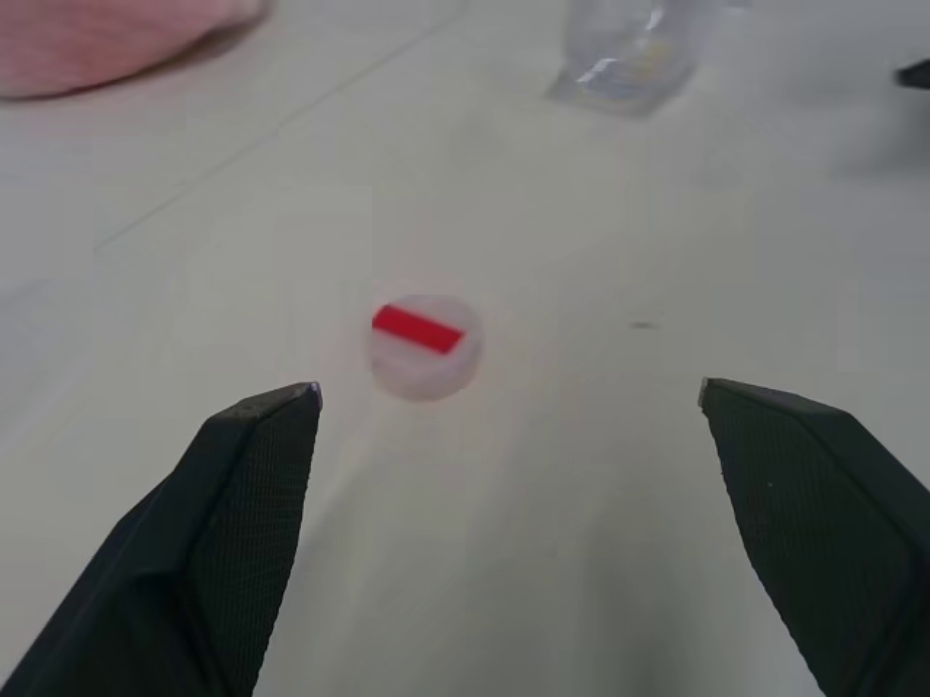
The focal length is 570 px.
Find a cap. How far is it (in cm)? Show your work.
Position in the image: (422, 346)
Opposite edges: (369, 347), (481, 347)
Size in pixels = 481 - 369 = 112 px
Physical size ≈ 3.5 cm
Depth = focal length × physical size / size in pixels = 570 × 3.5 / 112 = 17.8 cm
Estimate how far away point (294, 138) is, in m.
0.274
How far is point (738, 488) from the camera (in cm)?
9.0
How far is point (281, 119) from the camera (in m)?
0.287
